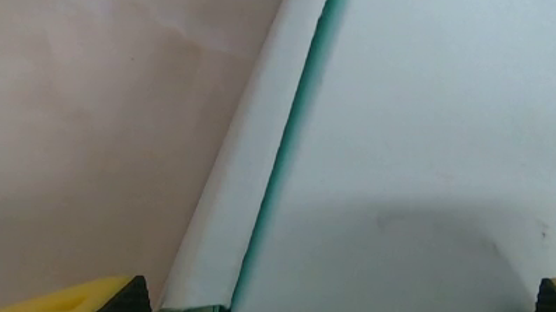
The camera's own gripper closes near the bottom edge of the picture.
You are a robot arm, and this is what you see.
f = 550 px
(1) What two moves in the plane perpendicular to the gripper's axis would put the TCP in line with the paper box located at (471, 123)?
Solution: 2.4 centimetres right, 2.5 centimetres up.
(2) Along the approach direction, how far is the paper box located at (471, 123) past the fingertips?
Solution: 1.9 centimetres.
